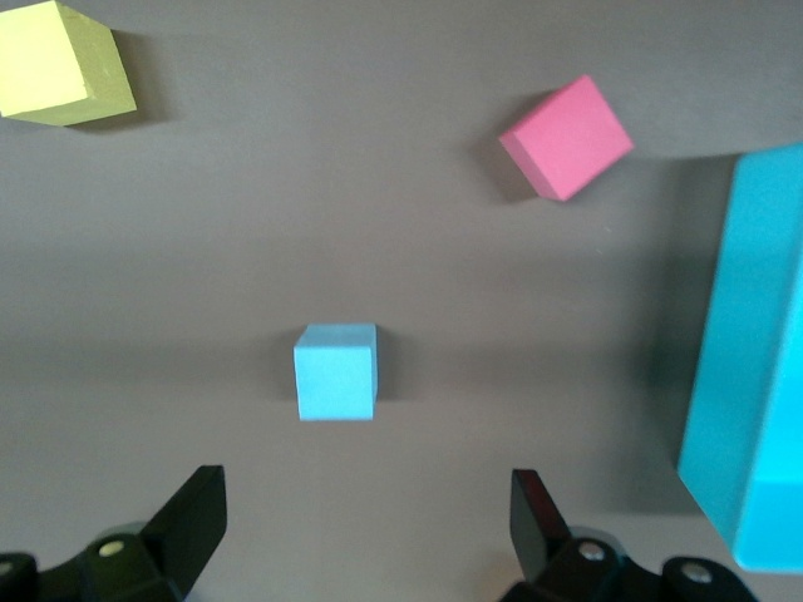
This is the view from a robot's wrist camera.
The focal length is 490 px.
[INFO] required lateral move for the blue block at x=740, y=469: right
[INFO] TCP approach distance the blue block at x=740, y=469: 188 mm
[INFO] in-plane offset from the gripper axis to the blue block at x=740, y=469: 267 mm right, 89 mm down
